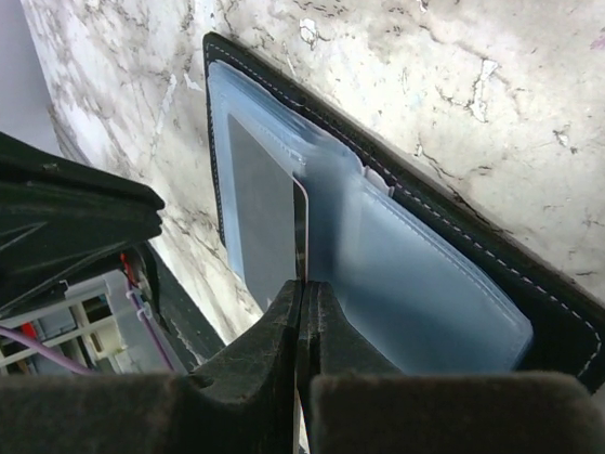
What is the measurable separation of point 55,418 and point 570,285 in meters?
0.088

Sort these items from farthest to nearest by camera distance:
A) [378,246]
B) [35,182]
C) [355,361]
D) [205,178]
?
[205,178]
[35,182]
[378,246]
[355,361]

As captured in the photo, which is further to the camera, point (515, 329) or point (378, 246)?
point (378, 246)

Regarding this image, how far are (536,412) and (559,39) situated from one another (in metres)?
0.067

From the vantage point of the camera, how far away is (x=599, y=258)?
0.081 metres

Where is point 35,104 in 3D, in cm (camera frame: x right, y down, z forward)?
(-36.5, -16.7, 66.0)

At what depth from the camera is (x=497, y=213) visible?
3.80 inches

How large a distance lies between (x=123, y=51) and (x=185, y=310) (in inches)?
7.80

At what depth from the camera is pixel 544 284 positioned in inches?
3.46

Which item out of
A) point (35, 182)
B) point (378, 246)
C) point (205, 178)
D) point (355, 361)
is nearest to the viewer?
point (355, 361)

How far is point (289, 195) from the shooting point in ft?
0.465

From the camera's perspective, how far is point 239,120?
0.157m

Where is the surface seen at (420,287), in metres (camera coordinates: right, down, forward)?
(0.029, 0.015, 0.114)

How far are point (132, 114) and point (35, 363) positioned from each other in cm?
259.3

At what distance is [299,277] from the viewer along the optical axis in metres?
0.148

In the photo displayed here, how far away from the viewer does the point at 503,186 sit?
0.093m

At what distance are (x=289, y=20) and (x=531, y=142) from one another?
0.081 m

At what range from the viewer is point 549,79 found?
7.8 cm

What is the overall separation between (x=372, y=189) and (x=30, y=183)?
0.385ft

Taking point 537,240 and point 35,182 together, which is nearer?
point 537,240

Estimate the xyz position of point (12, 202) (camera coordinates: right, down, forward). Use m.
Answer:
(-0.092, -0.008, 0.154)

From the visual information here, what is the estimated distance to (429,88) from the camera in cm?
10.1

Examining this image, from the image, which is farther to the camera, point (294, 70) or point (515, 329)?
point (294, 70)
